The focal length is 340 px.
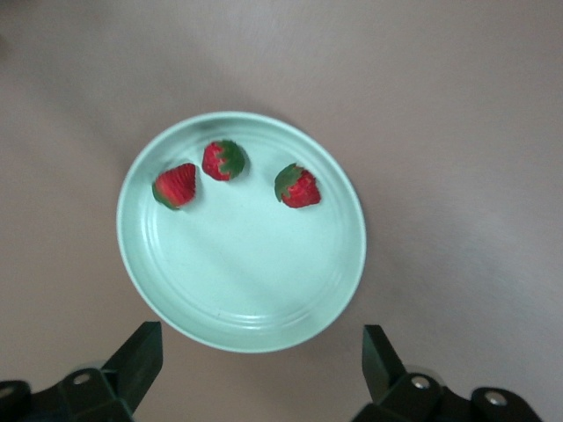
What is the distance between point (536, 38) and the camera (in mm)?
227

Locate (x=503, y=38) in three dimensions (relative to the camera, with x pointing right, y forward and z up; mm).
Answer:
(148, 229, 120)

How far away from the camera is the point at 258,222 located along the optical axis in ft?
0.93

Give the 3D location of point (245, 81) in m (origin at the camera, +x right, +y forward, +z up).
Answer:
(-0.029, 0.258, 0.101)

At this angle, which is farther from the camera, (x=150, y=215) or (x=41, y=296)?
(x=41, y=296)

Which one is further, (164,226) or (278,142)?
(164,226)

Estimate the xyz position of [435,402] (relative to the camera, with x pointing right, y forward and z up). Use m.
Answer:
(0.043, 0.096, -0.053)

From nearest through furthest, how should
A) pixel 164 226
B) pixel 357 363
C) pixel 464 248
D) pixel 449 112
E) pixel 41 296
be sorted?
pixel 449 112, pixel 464 248, pixel 164 226, pixel 357 363, pixel 41 296

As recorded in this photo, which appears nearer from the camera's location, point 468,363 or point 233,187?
point 233,187

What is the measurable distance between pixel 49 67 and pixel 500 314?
423 millimetres

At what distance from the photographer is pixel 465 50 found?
233mm

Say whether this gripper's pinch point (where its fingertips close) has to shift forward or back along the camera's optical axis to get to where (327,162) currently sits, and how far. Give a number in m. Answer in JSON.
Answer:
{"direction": "forward", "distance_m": 0.079}

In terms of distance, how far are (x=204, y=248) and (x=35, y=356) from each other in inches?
9.52

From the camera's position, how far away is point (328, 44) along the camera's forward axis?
243mm

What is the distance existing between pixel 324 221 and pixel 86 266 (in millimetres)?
230

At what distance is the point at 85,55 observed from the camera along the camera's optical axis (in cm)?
26.7

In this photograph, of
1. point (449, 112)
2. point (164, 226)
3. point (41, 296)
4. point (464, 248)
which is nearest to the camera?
point (449, 112)

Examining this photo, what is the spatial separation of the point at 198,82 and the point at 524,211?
26.9cm

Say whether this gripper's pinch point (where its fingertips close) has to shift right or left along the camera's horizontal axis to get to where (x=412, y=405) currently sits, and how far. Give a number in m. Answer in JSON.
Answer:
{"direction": "right", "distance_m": 0.046}

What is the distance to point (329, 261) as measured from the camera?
0.28 metres

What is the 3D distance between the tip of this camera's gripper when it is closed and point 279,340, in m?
0.13

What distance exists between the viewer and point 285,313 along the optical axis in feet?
0.98

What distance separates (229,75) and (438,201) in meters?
0.19

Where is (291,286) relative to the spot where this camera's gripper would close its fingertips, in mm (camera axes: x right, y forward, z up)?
(17, 130, 1)

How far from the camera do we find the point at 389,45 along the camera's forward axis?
238 mm

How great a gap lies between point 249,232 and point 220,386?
0.17m

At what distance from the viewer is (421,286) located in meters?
0.29
